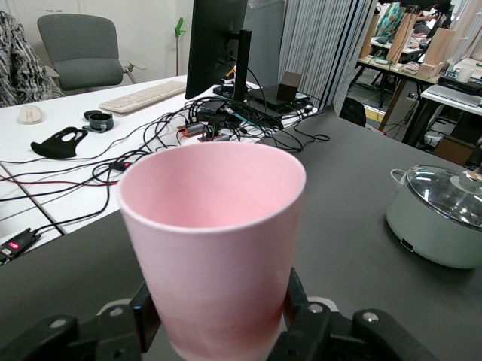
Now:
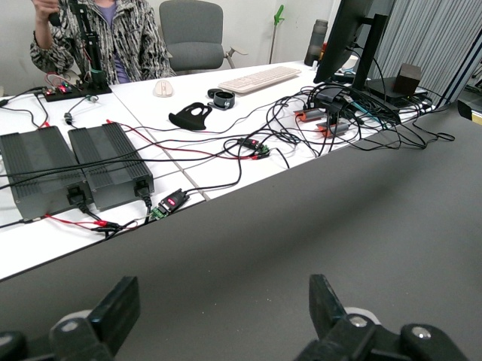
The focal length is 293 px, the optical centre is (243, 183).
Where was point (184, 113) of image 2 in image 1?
[53, 141]
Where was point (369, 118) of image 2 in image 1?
[252, 127]
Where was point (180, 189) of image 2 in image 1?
[28, 229]
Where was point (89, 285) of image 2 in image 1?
out of view
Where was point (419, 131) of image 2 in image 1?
[299, 134]
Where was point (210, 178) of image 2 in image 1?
[71, 210]
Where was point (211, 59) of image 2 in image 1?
[109, 75]
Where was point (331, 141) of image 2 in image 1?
hidden
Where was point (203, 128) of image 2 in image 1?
[73, 155]
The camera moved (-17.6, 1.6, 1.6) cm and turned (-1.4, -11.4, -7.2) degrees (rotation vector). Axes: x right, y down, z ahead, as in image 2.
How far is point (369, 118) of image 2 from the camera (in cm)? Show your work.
In image 1: (252, 127)
Lens distortion: small
Corrected for the turn = (252, 127) rotated by (1.4, 11.4, 7.2) degrees = (319, 123)
Shift in x = 319 - 369 = -50 px
Pixels from centre = 319 - 243 = 76 px
Depth = (focal length · move right - pixels from centre · move ahead) / shift = (293 · (-17.6) - 76 · 1.6) / (-50) = (-5156.8 - 121.6) / (-50) = -5278.4 / (-50) = 105.6 cm
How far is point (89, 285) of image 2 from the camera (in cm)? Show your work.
In image 1: out of view, so can't triangulate
Estimated depth ≈ 45.7 cm
